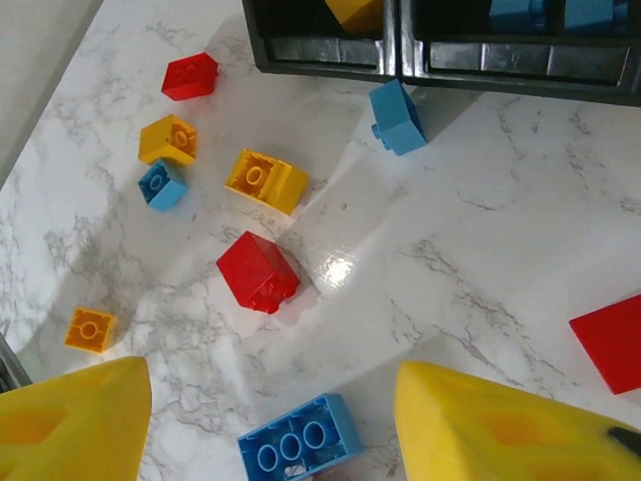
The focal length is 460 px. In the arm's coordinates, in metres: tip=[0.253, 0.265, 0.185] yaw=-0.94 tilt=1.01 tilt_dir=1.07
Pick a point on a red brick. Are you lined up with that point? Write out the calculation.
Red brick: pixel (259, 270)
Spot straight below the gripper: (468, 407)
Offset right in the picture ≈ -0.102 m
Offset up in the picture ≈ 0.078 m
Picture right, in the arm's axes = (cos(yaw), sin(yaw)) = (cos(-0.94), sin(-0.94)) = (0.590, -0.808)
Picture up, in the arm's axes = (-sin(yaw), cos(yaw)) = (0.808, 0.590)
Move = offset right × picture right + offset up × picture up = -0.102 × (0.590, -0.808) + 0.078 × (0.808, 0.590) = (0.003, 0.128) m
Goal = tip + move = (0.253, 0.265) + (0.003, 0.128) = (0.256, 0.393) m
Distance to move = √(0.003² + 0.128²) = 0.128 m
Lined up (within 0.02 m)? 0.128 ≥ 0.02, so no
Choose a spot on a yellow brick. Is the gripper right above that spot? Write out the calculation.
Yellow brick: pixel (267, 180)
Spot straight below the gripper: (468, 407)
Offset right in the picture ≈ -0.099 m
Offset up in the picture ≈ 0.141 m
Picture right, in the arm's axes = (cos(yaw), sin(yaw)) = (cos(-0.94), sin(-0.94)) = (0.590, -0.808)
Picture up, in the arm's axes = (-sin(yaw), cos(yaw)) = (0.808, 0.590)
Move = offset right × picture right + offset up × picture up = -0.099 × (0.590, -0.808) + 0.141 × (0.808, 0.590) = (0.056, 0.163) m
Goal = tip + move = (0.253, 0.265) + (0.056, 0.163) = (0.309, 0.428) m
Distance to move = √(0.056² + 0.163²) = 0.172 m
Lined up (within 0.02 m)? 0.172 ≥ 0.02, so no
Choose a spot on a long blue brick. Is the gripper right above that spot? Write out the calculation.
Long blue brick: pixel (298, 447)
Spot straight below the gripper: (468, 407)
Offset right in the picture ≈ -0.087 m
Offset up in the picture ≈ -0.019 m
Picture right, in the arm's axes = (cos(yaw), sin(yaw)) = (cos(-0.94), sin(-0.94)) = (0.590, -0.808)
Picture up, in the arm's axes = (-sin(yaw), cos(yaw)) = (0.808, 0.590)
Move = offset right × picture right + offset up × picture up = -0.087 × (0.590, -0.808) + (-0.019) × (0.808, 0.590) = (-0.067, 0.059) m
Goal = tip + move = (0.253, 0.265) + (-0.067, 0.059) = (0.186, 0.324) m
Distance to move = √((-0.067)² + 0.059²) = 0.089 m
Lined up (within 0.02 m)? 0.089 ≥ 0.02, so no
